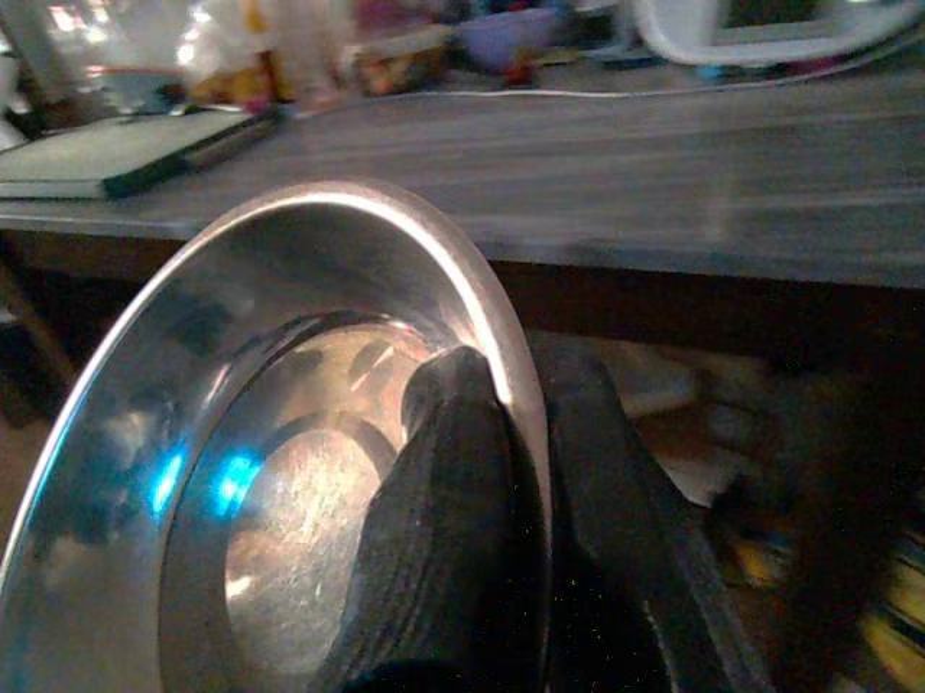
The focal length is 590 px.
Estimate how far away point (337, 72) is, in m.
0.804
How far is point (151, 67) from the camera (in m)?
0.874
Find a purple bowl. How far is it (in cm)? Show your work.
Location: (493, 36)
Edges: (469, 51), (555, 23)
Size in pixels = √((555 − 469)² + (51 − 23)²) = 90 px
Real size ≈ 12.2 cm
Distance from the camera = focal length × real size ÷ size in pixels = 590 × 12.2 ÷ 90 = 80.0 cm
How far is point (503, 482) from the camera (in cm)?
6.5
